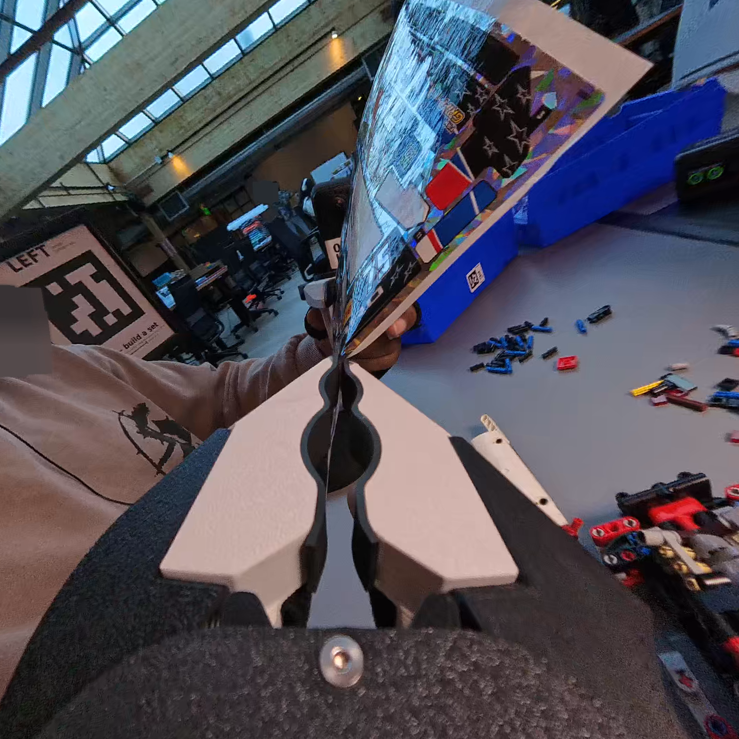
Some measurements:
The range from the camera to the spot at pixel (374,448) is 0.09 m.
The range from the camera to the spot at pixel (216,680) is 0.04 m.
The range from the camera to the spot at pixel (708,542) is 0.18 m.
